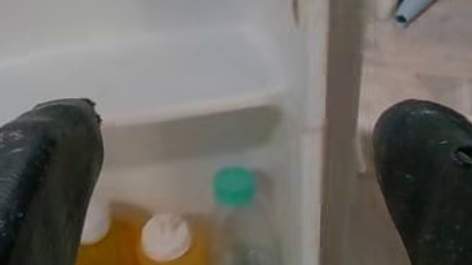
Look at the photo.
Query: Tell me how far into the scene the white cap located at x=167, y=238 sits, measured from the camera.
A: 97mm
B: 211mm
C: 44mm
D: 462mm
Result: D
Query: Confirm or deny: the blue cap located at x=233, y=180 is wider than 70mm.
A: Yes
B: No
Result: B
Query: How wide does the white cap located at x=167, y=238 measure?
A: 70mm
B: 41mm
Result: B
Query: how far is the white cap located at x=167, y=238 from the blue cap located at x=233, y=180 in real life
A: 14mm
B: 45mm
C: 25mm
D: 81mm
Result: D
